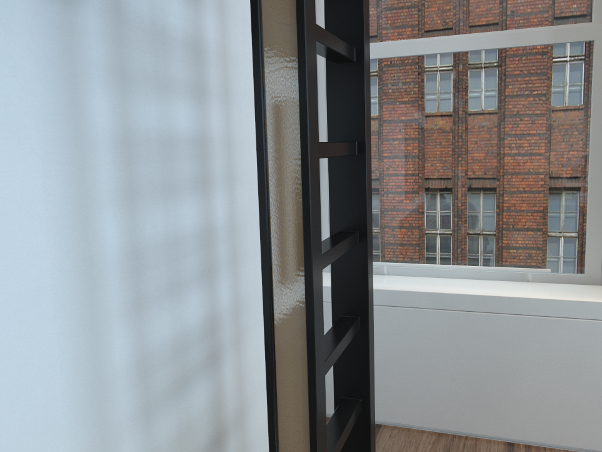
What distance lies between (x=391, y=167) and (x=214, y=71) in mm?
1263

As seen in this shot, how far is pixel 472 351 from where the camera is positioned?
8.25 ft

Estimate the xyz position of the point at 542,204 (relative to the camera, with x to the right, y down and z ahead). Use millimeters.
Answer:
(1147, -103, 2637)

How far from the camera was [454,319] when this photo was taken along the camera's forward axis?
8.27 ft

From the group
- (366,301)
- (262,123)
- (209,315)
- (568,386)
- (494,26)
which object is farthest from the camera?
(494,26)

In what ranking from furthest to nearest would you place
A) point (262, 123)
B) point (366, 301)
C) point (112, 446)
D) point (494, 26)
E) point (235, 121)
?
point (494, 26), point (235, 121), point (366, 301), point (112, 446), point (262, 123)

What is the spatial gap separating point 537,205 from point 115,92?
2046 mm

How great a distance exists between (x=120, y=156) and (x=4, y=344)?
53cm

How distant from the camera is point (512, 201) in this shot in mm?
2679

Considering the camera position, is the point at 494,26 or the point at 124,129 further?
the point at 494,26

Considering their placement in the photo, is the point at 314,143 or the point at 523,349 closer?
the point at 314,143

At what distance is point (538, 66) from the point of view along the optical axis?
256 centimetres

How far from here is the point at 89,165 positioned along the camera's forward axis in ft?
4.26

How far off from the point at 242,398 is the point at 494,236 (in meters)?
1.46

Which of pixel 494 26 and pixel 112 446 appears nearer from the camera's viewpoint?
pixel 112 446

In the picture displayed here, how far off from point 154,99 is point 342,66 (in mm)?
550

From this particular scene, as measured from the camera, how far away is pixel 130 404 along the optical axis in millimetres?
1464

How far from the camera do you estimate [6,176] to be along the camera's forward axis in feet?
3.54

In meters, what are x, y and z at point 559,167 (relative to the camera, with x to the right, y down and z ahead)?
(1.21, -0.27, 2.59)

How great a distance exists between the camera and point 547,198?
2625mm

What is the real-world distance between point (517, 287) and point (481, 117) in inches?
32.4

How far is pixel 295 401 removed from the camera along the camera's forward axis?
1249 millimetres

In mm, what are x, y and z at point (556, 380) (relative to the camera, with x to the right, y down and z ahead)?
(1110, 672, 2413)
